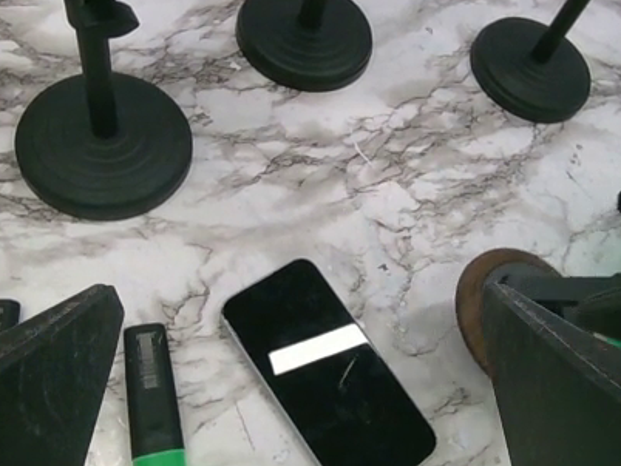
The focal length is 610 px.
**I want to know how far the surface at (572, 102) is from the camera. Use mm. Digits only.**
513

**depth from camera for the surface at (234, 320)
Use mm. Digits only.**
369

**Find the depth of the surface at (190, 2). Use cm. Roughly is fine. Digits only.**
49

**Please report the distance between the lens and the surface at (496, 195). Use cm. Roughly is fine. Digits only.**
47

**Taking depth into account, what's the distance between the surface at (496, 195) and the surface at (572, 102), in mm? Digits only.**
124

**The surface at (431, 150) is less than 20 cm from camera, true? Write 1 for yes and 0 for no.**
0

